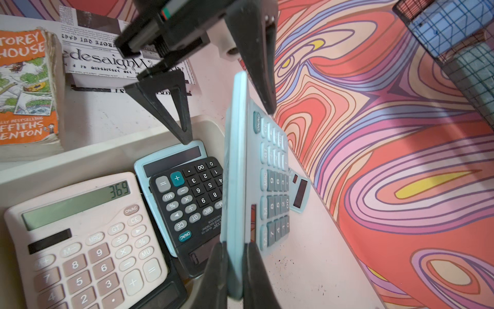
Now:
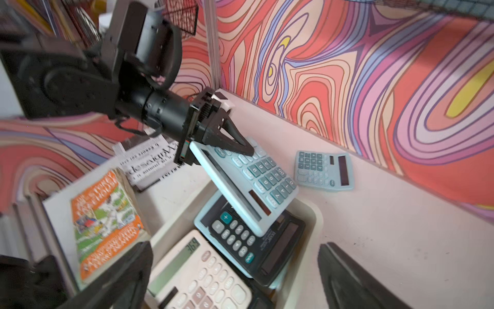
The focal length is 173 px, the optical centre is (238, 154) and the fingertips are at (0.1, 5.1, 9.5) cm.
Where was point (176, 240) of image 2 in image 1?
[99, 173]
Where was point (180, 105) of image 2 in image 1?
out of view
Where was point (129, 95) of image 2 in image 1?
out of view
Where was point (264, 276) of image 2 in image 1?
[193, 264]
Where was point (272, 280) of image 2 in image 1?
[201, 273]
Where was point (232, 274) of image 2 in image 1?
[154, 244]
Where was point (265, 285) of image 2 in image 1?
[190, 274]
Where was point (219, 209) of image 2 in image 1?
[173, 166]
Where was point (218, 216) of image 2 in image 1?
[167, 172]
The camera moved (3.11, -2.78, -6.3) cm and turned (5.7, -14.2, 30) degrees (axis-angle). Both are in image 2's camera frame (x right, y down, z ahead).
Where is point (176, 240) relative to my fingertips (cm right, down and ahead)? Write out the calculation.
Match in image 1: (99, 173)
Lens distortion: small
Corrected for the turn = (99, 173) rotated by (-5.7, 14.2, -30) degrees = (182, 236)
Disparity in x = 182 - 176 = 6 px, too small to triangulate
Depth ~ 31.0 cm
Right of the camera ~ -11.1 cm
Down from the camera ~ 14.4 cm
Offset = (right, down, depth) - fingertips = (-11.1, 14.4, 31.0) - (0.1, 5.1, 9.5) = (-11.2, 9.3, 21.5) cm
Would the fingertips close on that exact spot? no
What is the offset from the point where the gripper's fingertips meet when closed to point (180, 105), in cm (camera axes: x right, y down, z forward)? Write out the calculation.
Match in image 1: out of view, so can't triangulate
Depth ~ 22.8 cm
Right of the camera ~ -7.6 cm
Down from the camera ~ -5.9 cm
Offset = (right, down, depth) - fingertips = (-7.6, -5.9, 22.8) - (0.1, 5.1, 9.5) = (-7.7, -11.0, 13.3) cm
Would the fingertips close on that exact spot? no
